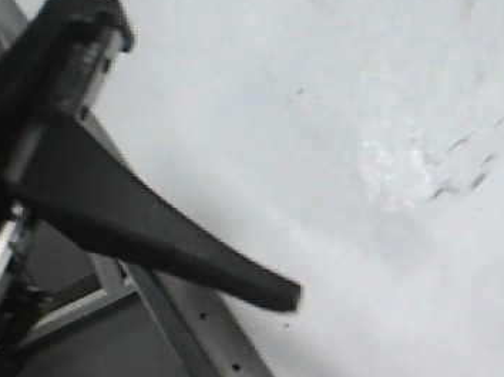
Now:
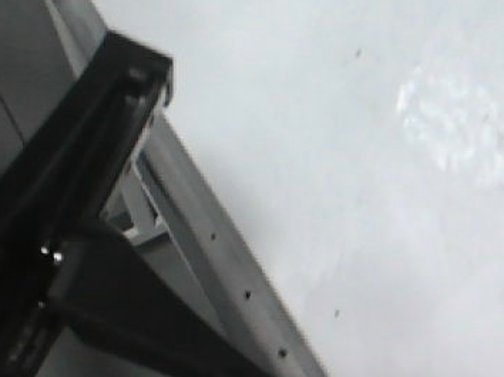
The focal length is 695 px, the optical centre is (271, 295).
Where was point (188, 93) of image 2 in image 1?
[147, 135]
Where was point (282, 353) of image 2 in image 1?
[236, 367]
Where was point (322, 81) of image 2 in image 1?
[269, 117]
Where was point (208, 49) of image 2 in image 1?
[165, 94]
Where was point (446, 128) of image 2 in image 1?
[379, 151]
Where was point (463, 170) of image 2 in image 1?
[395, 186]
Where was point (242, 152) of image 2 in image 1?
[197, 185]
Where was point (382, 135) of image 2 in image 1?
[323, 161]
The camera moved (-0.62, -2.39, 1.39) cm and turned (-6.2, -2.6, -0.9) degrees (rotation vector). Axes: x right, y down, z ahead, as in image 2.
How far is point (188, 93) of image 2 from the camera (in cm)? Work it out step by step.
Match in image 1: (147, 135)
Lens distortion: small
Corrected for the turn = (147, 135) rotated by (6.2, 2.6, 0.9) degrees = (179, 53)
Parallax in y = 53 - 93 = -40 px
Pixels from centre = 53 - 295 = -242 px
Depth = (focal length · move down - pixels from centre · move ahead) / parallax = (695 · (-2.39) - (-242) · 1.39) / (-40) = (-1661.05 - (-336.38)) / (-40) = -1324.67 / (-40) = 33.1 cm
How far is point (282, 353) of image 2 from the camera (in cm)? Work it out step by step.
Match in image 1: (236, 367)
Lens distortion: small
Corrected for the turn = (236, 367) rotated by (6.2, 2.6, 0.9) degrees = (267, 291)
Parallax in y = 291 - 353 = -62 px
Pixels from centre = 291 - 295 = -4 px
Depth = (focal length · move down - pixels from centre · move ahead) / parallax = (695 · (-2.39) - (-4) · 1.39) / (-62) = (-1661.05 - (-5.56)) / (-62) = -1655.49 / (-62) = 26.7 cm
